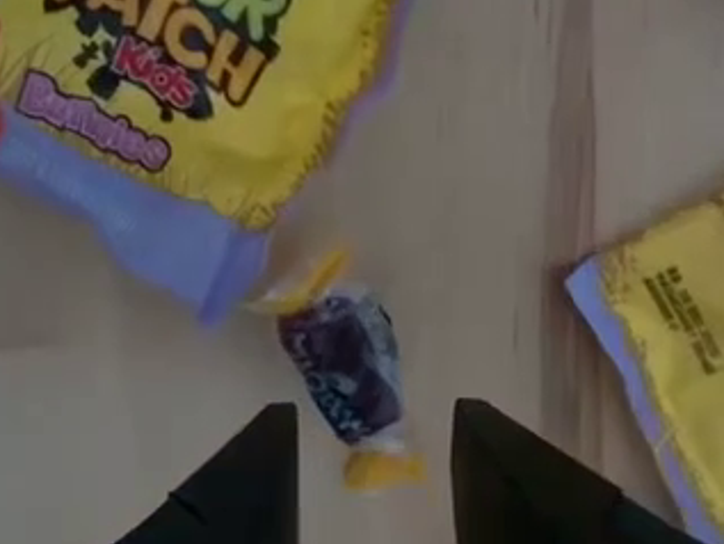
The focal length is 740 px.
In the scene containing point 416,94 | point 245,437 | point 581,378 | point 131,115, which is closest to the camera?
point 245,437

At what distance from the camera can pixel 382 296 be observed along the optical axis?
0.474 feet

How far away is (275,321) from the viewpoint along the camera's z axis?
140 millimetres

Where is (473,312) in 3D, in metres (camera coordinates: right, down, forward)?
(0.022, 0.008, 0.149)

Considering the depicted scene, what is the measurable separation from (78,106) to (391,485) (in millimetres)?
95

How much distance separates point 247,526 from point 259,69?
7.6cm

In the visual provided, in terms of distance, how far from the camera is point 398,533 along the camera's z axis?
15.8 cm

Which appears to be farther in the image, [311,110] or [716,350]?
[716,350]

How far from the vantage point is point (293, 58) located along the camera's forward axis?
0.391 ft

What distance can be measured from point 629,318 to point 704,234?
2.1 centimetres

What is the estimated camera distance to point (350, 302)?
137mm

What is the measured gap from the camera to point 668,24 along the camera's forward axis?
0.14 m

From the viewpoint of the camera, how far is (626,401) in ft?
0.52

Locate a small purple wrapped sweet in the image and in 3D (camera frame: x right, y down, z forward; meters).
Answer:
[341, 362], at (-0.004, 0.016, 0.134)

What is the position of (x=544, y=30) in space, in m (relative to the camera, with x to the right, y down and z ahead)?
(0.032, -0.043, 0.139)

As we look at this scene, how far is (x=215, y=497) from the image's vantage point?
2.83 inches

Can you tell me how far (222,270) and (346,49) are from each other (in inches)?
1.62

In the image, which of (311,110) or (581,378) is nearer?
(311,110)
